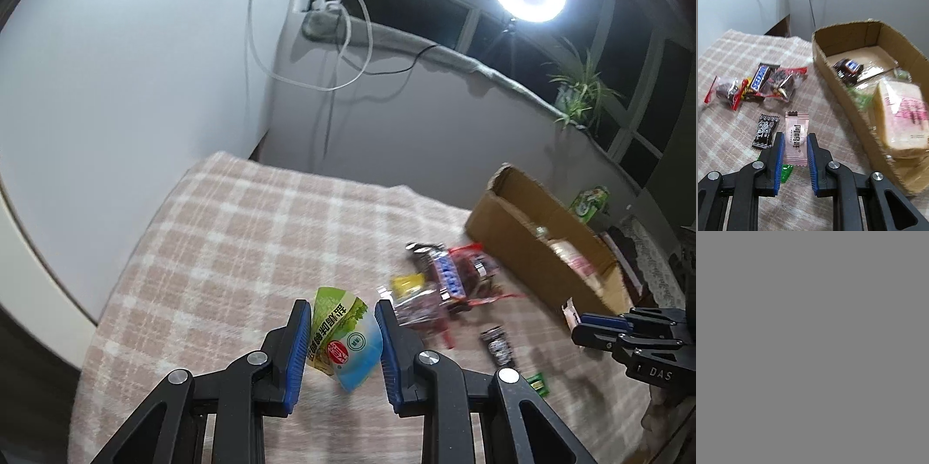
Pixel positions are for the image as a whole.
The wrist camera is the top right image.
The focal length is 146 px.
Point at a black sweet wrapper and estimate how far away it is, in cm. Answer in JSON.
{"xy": [765, 131], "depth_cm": 19.0}
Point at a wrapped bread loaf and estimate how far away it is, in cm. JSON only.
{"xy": [906, 116], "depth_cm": 13.4}
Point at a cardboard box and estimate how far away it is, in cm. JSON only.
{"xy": [842, 90], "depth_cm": 16.1}
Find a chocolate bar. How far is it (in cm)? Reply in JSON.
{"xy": [849, 69], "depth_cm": 17.7}
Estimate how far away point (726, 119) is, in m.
0.219
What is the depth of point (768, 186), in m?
0.066
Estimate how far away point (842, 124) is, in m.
0.192
